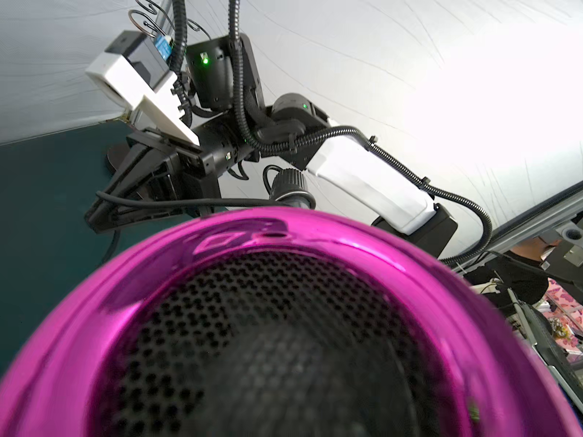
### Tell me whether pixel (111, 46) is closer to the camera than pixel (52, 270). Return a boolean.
True

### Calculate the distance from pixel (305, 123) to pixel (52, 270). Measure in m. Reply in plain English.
That's roughly 0.443 m.

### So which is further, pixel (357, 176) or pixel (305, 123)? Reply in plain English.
The more distant is pixel (357, 176).

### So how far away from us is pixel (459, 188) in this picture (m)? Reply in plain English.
About 0.679 m from the camera.

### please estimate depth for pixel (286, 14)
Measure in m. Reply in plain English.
Looks like 0.561 m.

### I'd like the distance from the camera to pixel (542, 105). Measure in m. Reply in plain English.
The camera is 0.572 m from pixel (542, 105).

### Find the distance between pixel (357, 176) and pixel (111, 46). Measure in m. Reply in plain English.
My estimate is 0.259 m.

